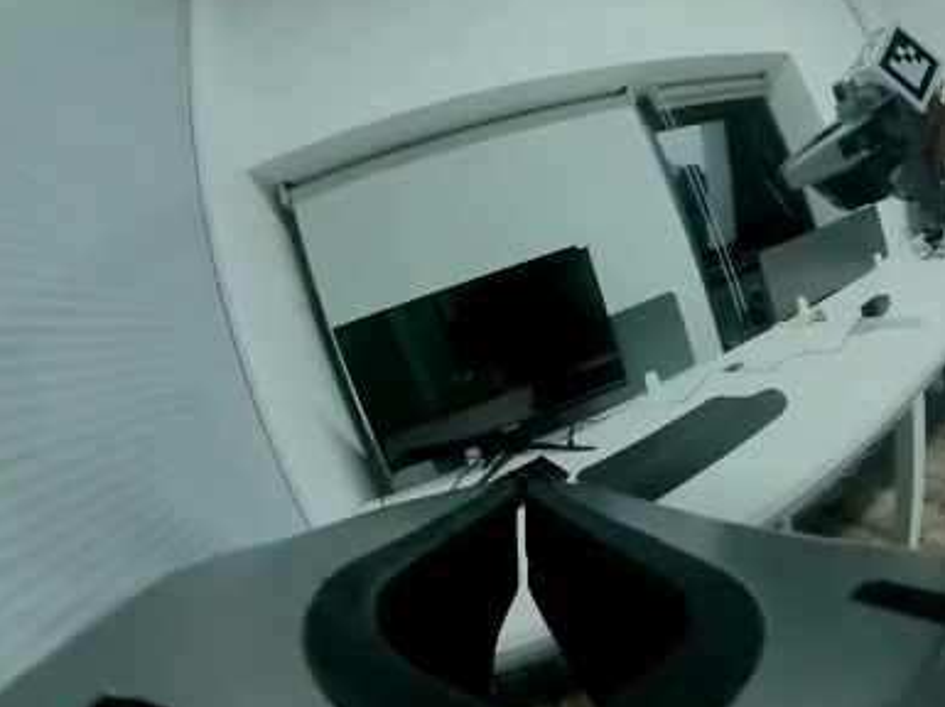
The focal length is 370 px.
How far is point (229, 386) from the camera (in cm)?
58.6
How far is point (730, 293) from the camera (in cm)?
150.8
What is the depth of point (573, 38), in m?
1.12
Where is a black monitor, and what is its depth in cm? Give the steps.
Location: (455, 369)
Edge pixels: (362, 404), (609, 322)
Apparent size = sqrt((609 - 362)^2 + (404 - 322)^2) = 260 px
True size ≈ 61.4 cm
Depth = focal length * true size / apparent size = 370 * 61.4 / 260 = 87.4 cm
